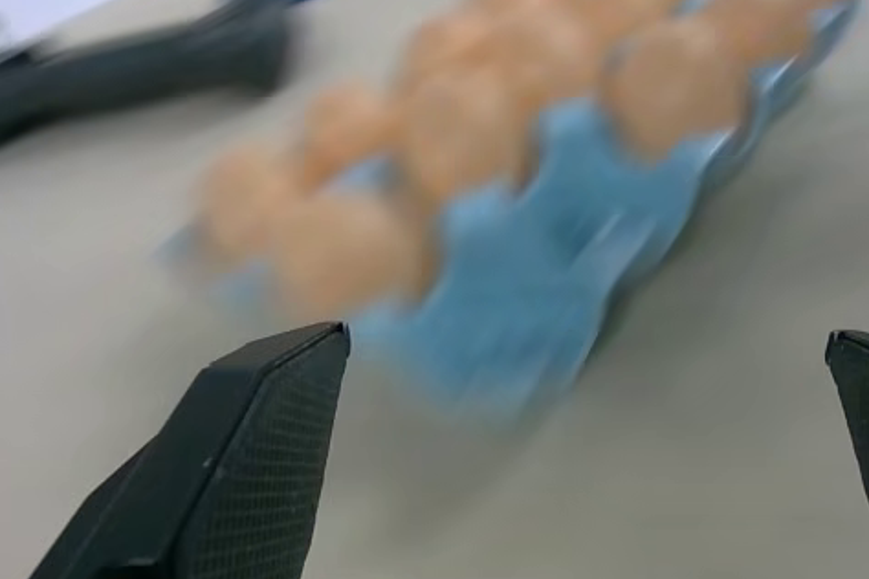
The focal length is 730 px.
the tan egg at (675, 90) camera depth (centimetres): 22.7
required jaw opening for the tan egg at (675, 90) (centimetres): 4.1
